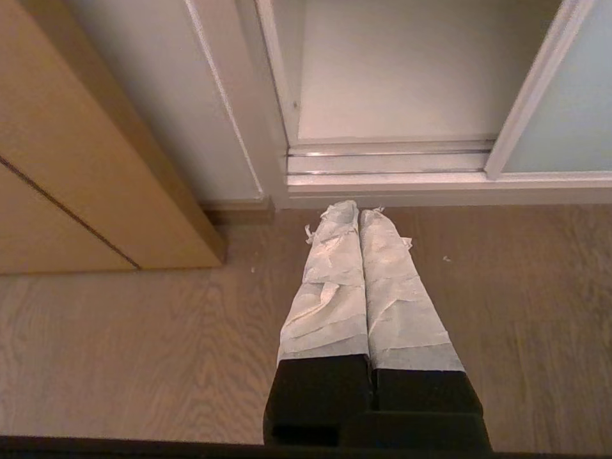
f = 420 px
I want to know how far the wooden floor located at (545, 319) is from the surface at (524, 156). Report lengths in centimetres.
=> 28.2 cm
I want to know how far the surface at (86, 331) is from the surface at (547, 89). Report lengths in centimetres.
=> 85.2 cm
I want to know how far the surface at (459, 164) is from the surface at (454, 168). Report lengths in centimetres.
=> 1.3 cm
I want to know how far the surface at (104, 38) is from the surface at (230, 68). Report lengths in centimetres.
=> 13.9 cm
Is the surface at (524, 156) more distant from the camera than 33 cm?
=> yep
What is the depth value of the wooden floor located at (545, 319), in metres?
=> 0.698 m
